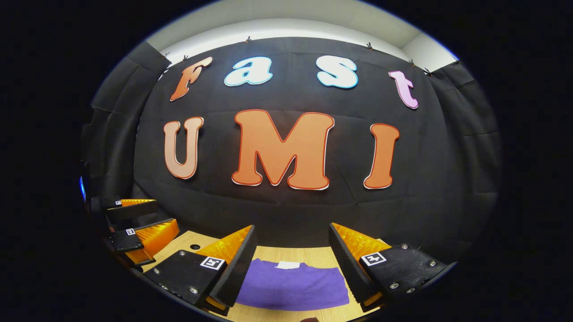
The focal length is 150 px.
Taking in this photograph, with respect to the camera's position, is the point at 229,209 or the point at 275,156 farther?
the point at 229,209

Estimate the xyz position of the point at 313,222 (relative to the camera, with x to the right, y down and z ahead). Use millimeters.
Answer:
(108, 264, 548)

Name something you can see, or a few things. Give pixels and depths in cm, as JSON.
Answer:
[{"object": "black cloth wall", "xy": [286, 210], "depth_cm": 52.9}]

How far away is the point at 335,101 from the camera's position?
45.6cm

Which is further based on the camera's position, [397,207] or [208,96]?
[397,207]

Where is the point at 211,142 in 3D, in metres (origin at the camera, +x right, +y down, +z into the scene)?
(-0.279, -0.100, 0.476)

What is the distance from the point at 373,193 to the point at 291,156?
0.39 meters

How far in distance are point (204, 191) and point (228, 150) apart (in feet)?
0.74

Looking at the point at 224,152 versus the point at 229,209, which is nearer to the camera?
the point at 224,152

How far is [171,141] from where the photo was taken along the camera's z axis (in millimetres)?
484

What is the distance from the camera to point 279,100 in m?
0.46

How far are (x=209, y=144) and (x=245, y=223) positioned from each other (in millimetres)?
389

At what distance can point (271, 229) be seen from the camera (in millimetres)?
556

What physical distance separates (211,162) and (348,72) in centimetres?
69.3

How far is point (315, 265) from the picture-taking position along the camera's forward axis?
0.46m

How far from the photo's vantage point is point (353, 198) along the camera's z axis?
0.52 metres

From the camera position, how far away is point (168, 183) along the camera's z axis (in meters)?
0.51

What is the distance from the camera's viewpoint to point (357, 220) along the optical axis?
1.815ft
